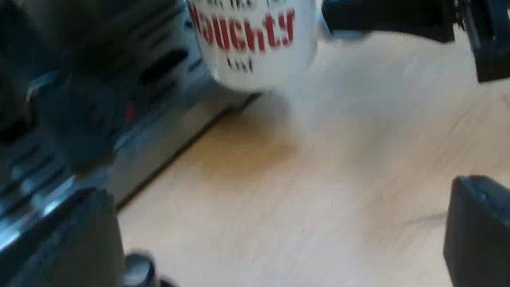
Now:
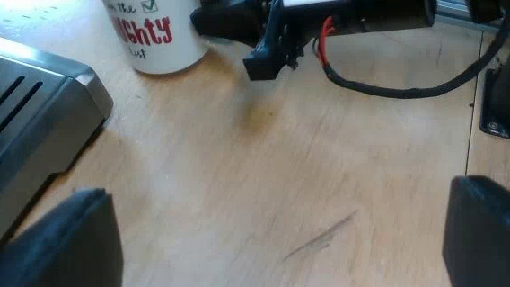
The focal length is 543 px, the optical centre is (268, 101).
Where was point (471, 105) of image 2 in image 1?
out of view
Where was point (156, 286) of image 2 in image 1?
[293, 213]
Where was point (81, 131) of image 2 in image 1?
hidden
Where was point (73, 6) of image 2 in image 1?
out of view
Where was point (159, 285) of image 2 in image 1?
[295, 212]
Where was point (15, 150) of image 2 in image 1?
[209, 78]
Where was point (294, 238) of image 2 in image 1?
[416, 208]
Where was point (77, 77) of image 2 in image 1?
hidden
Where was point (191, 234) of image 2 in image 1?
[327, 182]
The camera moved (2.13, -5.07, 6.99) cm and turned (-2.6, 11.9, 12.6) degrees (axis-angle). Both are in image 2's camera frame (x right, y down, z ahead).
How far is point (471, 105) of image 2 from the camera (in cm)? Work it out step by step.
In image 1: out of view, so can't triangulate
Depth by eye ~ 48.9 cm
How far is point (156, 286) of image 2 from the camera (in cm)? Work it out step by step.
In image 1: (293, 213)
Lens distortion: small
Corrected for the turn = (293, 213) rotated by (2.6, -11.9, -12.6) degrees = (202, 193)
Shift in y = 193 - 286 = -93 px
Pixels from centre = 193 - 101 = 92 px
Depth = (focal length * move down - pixels from centre * move ahead) / shift = (543 * (-5.07) - 92 * 6.99) / (-93) = (-2753.01 - 643.08) / (-93) = -3396.09 / (-93) = 36.5 cm
